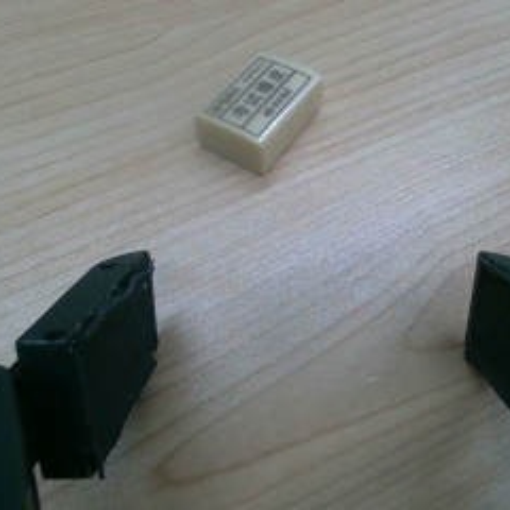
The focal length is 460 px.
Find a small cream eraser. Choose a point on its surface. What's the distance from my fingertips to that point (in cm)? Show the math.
Where the fingertips would meet: at (307, 285), depth ≈ 11.4 cm
Small cream eraser: at (249, 122), depth ≈ 12.1 cm
Forward = object depth − fingertip depth = 12.1 − 11.4 = 0.7 cm
Right of the fingertips ≈ -1.4 cm
Down from the fingertips ≈ -4.2 cm
Distance = √(forward² + right² + down²) = √(0.7² + (-1.4)² + (-4.2)²) = 4.5 cm
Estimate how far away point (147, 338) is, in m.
0.09
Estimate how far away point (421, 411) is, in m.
0.10
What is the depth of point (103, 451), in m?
0.07
